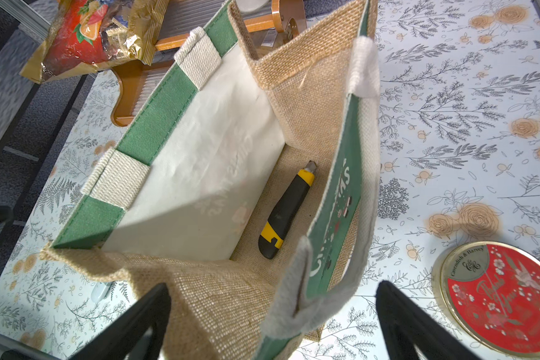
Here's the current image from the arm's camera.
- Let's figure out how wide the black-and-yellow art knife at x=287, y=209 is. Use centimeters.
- 3.6 cm
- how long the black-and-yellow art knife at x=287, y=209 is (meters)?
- 0.165 m
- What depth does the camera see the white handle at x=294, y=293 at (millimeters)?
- 91 mm
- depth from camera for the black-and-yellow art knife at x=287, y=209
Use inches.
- 13.5 in
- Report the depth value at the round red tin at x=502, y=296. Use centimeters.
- 21.4 cm
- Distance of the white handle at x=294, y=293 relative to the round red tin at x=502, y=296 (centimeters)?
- 26.7 cm
